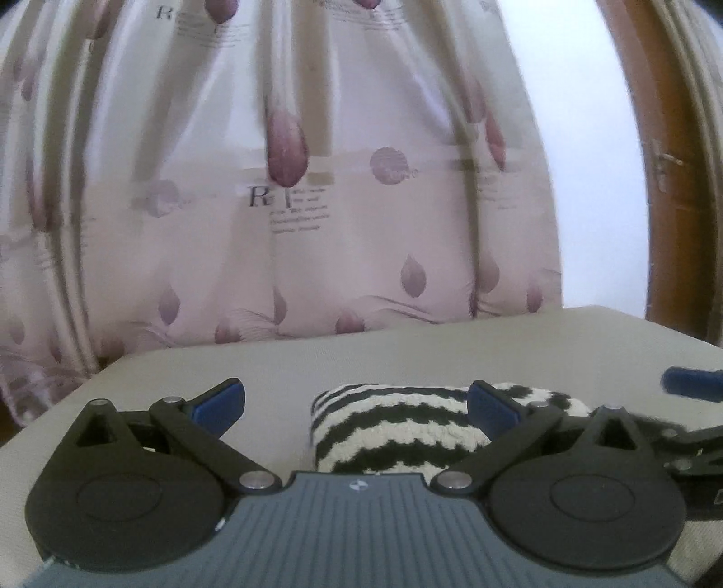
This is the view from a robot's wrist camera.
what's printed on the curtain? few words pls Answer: dark pinkish petal or teardrop shapes and some lettering
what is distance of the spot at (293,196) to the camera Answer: 55.4 cm
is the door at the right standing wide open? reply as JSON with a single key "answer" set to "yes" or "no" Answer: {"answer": "no"}
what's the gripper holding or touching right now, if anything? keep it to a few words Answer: nothing that I can see
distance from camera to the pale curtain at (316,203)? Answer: 58.1 cm
